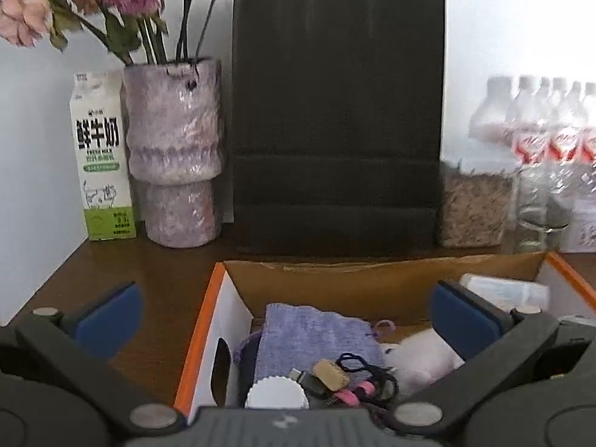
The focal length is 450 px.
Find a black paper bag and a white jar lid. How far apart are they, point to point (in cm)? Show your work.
Black paper bag: at (336, 134), depth: about 53.4 cm
White jar lid: at (272, 391), depth: about 26.9 cm
Offset across the image: about 19.9 cm
Depth offset = 53.4 - 26.9 = 26.5 cm
Straight-line distance = sqrt(offset across the image^2 + depth offset^2) = sqrt(19.9^2 + 26.5^2) = 33.1 cm
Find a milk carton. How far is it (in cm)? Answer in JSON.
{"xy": [94, 104], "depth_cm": 55.3}
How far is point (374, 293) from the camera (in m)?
0.410
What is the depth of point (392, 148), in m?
0.529
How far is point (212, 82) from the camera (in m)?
0.542
